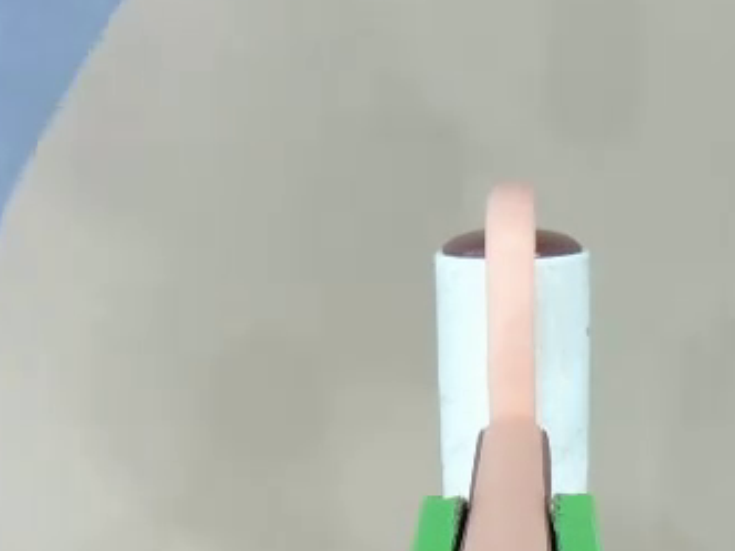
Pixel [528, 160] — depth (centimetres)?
Pixel [528, 160] has a depth from the camera of 37.1 centimetres.

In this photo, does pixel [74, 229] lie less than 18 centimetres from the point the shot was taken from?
No.

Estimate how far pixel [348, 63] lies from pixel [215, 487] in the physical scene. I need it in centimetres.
The estimated distance from pixel [348, 63] to pixel [215, 487] is 23.2 centimetres.

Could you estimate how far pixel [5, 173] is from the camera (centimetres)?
Pixel [5, 173] lies at roughly 62.7 centimetres from the camera.

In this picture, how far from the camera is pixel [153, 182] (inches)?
Pixel [153, 182] sits 16.4 inches from the camera.

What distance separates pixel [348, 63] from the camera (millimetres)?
In camera coordinates, pixel [348, 63] has a depth of 388 millimetres.

